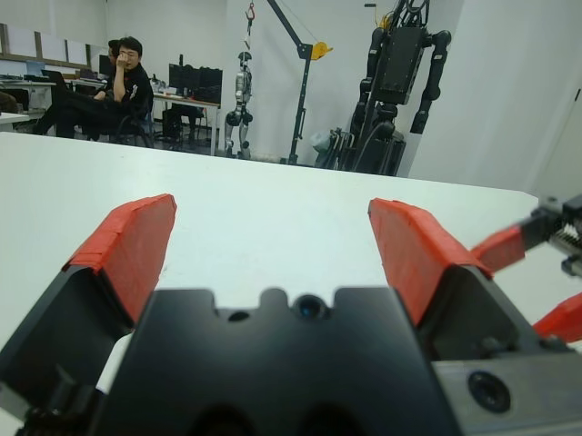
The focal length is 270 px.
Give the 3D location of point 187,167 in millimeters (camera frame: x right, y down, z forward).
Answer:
(-192, -137, 612)

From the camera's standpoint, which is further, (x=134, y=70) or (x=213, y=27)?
(x=213, y=27)

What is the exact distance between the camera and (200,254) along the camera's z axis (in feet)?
0.92

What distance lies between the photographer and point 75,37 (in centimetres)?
341.4

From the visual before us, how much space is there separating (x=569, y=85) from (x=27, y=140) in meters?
3.62

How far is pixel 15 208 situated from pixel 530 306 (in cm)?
58.1

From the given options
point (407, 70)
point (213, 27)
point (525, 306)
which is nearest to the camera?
point (525, 306)

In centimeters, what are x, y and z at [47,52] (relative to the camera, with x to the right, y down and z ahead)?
(-273.8, -214.1, 322.0)

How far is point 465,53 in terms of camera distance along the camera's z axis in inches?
87.42

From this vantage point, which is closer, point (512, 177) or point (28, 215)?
point (28, 215)

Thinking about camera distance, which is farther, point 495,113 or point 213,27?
point 213,27

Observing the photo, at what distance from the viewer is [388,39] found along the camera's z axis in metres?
1.96

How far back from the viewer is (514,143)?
2430 millimetres

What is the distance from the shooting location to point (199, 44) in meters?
3.49

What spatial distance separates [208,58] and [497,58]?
312.2 cm

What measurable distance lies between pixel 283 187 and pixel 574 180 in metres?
2.99

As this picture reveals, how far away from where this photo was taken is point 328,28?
2.89 m

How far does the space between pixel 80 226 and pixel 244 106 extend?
3.06m

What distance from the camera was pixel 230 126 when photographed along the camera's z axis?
306.7 centimetres

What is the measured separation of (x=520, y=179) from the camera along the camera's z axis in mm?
2534

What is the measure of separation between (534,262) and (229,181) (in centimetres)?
54.1

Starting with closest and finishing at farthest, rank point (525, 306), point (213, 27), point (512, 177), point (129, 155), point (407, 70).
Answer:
point (525, 306)
point (129, 155)
point (407, 70)
point (512, 177)
point (213, 27)

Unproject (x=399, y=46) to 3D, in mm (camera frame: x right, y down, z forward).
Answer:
(889, -1284, 1915)
